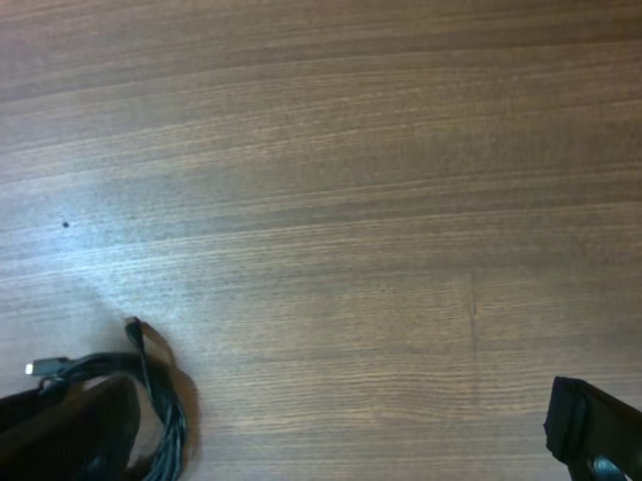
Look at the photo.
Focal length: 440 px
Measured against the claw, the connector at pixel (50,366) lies left.
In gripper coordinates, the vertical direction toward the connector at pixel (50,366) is down.
